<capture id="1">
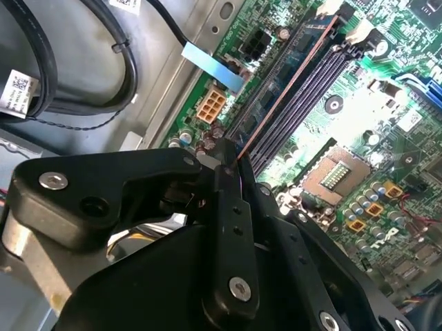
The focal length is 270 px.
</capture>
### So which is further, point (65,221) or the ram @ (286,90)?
ram @ (286,90)

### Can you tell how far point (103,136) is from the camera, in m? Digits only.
0.189

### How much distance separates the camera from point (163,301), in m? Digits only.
0.060

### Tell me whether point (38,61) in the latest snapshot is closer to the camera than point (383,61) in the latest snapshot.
yes

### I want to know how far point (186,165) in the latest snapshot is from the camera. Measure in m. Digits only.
0.107

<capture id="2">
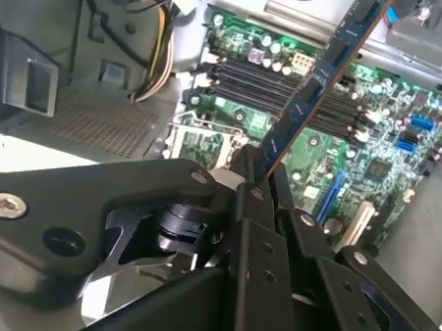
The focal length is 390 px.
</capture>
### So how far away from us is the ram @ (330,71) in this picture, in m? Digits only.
0.138

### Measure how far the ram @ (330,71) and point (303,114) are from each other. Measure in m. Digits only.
0.018

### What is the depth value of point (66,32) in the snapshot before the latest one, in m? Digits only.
0.159

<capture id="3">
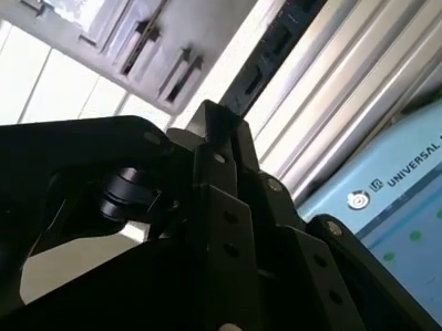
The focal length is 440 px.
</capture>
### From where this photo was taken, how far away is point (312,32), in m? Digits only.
0.308

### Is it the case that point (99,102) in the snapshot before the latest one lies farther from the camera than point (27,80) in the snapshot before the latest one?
yes

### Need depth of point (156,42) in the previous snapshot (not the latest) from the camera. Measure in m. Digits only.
0.344

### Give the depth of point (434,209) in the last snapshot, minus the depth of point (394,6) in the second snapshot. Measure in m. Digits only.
0.074

